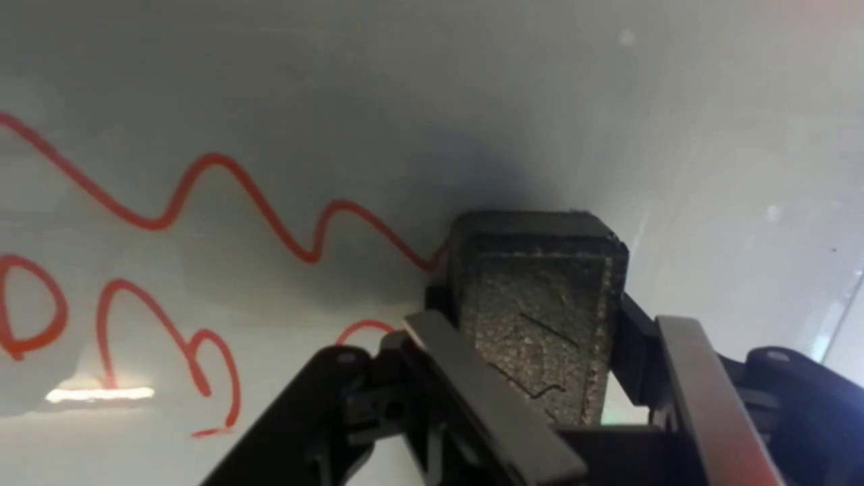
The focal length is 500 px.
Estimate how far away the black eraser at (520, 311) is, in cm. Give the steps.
Real size ≈ 4.7 cm
Opposite edges: (451, 303), (615, 323)
Apparent size = √((615 - 451)² + (323 - 303)²) = 165 px
Depth = focal length × real size / apparent size = 500 × 4.7 / 165 = 14.2 cm
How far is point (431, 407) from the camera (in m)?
0.104
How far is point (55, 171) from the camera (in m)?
0.114
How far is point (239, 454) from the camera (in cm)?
8.1
